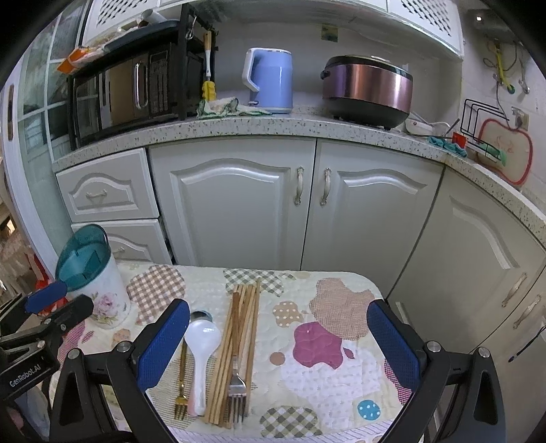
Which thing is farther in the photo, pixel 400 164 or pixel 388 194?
pixel 388 194

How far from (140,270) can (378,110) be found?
0.728 meters

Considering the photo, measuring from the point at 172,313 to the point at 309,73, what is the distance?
0.991m

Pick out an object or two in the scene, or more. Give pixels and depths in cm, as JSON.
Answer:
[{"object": "white ceramic spoon", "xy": [201, 344], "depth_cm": 26.2}, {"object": "rice cooker", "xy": [368, 88], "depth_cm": 43.1}, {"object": "blue kettle", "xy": [269, 81], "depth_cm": 54.2}, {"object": "patchwork-covered table", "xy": [324, 378], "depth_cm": 23.1}, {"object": "microwave", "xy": [136, 88], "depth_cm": 38.1}, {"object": "silver fork", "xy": [236, 392], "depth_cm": 21.1}]

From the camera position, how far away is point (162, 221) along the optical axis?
585mm

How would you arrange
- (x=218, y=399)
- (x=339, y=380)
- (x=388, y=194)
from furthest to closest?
1. (x=388, y=194)
2. (x=339, y=380)
3. (x=218, y=399)

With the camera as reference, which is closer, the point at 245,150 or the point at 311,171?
the point at 245,150

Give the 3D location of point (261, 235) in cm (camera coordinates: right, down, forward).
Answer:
(-4.3, -1.6, 63.5)

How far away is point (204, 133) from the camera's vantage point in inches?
16.74

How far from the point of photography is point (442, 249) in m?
0.528

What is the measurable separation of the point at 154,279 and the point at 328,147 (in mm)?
493

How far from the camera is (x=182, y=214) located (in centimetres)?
57.9

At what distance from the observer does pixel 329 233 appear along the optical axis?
63.6 cm

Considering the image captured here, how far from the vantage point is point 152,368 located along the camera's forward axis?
63 mm

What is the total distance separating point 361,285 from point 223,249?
1.466 ft

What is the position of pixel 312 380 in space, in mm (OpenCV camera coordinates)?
(49, 183, 230)

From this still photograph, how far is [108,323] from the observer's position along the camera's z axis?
24.9 cm

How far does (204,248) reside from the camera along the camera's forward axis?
2.165 feet
